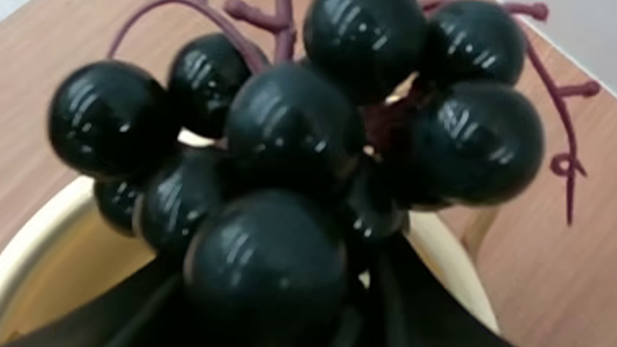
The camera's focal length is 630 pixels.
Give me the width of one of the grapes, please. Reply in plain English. The span of one of the grapes from edge to edge is 2.1 cm.
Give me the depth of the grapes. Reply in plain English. Along the camera's viewing axis, the grapes are 9.5 cm out.
